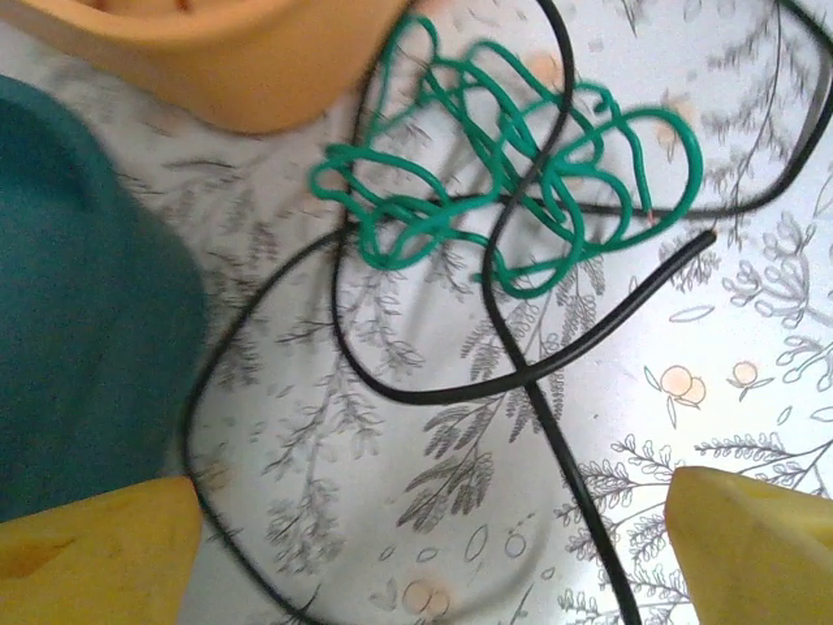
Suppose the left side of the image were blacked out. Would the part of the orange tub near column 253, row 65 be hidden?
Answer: yes
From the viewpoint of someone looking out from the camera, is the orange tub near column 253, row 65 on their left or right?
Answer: left
